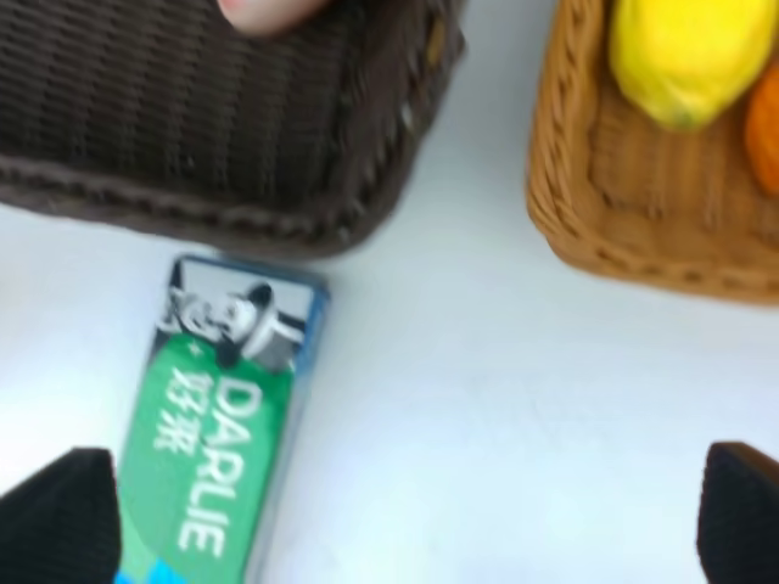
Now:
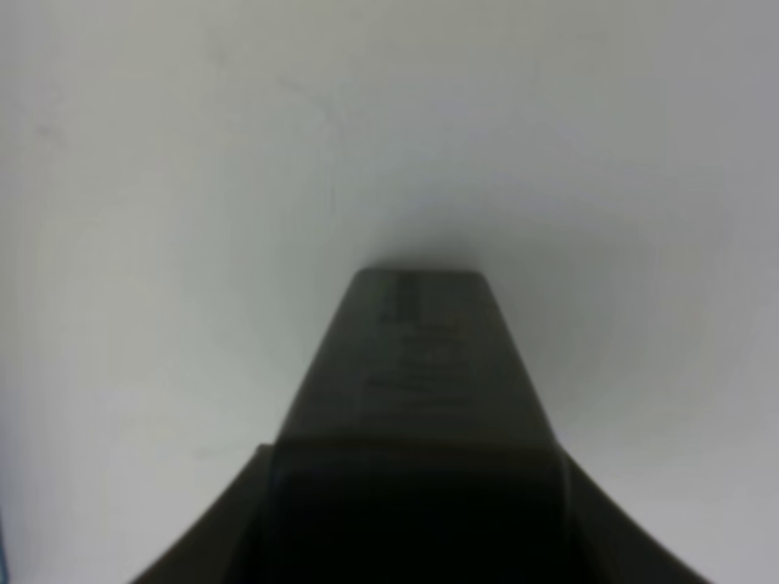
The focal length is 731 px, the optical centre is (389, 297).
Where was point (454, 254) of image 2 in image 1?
out of view
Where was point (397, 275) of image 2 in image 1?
out of view
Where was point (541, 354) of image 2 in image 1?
out of view
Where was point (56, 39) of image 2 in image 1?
[360, 517]
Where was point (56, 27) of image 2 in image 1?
[362, 511]
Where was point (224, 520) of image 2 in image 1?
on the gripper
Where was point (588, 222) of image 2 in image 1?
out of view
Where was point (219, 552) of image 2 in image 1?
on the gripper
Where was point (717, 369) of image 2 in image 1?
out of view
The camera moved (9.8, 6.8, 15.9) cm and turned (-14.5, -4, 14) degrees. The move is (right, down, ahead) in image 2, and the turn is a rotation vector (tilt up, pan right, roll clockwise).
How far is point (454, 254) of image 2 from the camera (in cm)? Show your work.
Same point in image 1: out of view, so can't triangulate
Estimated depth ≈ 17.4 cm
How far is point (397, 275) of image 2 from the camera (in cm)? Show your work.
Same point in image 1: out of view, so can't triangulate
Estimated depth ≈ 16.9 cm
